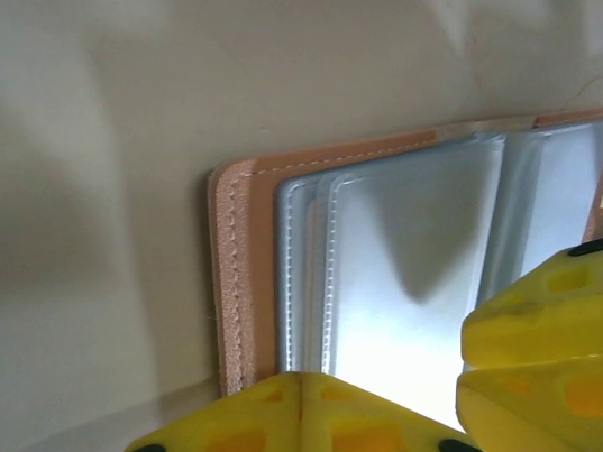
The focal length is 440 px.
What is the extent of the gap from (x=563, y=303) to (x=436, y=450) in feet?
0.199

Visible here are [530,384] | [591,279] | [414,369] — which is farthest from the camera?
[414,369]

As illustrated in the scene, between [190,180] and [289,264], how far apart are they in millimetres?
26

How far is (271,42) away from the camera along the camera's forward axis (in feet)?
0.254

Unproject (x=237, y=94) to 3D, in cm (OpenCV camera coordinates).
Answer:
(-1.1, -2.3, 7.7)

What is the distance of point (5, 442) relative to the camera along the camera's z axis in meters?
0.073

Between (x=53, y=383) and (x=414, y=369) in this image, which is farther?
(x=414, y=369)

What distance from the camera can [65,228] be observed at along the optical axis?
0.068 m

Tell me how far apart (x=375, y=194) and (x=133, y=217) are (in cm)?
5.1

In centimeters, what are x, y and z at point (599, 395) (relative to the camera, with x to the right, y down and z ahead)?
(5.4, 3.1, 8.0)

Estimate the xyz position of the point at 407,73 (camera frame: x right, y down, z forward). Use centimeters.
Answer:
(2.3, -3.4, 9.8)

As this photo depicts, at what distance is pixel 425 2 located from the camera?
3.73 inches

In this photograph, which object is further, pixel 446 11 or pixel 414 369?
pixel 414 369

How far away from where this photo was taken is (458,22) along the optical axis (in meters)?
0.102

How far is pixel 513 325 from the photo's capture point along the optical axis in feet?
0.354

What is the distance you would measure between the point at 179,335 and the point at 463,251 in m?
0.080

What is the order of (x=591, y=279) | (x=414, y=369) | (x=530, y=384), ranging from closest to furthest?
(x=530, y=384) < (x=591, y=279) < (x=414, y=369)

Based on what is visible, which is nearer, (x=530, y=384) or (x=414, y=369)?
(x=530, y=384)

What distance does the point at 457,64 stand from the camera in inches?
4.20

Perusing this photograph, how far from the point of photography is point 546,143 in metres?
0.127

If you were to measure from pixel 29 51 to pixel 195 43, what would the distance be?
0.078 ft

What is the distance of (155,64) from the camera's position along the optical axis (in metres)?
0.068

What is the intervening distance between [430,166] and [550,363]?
50 millimetres
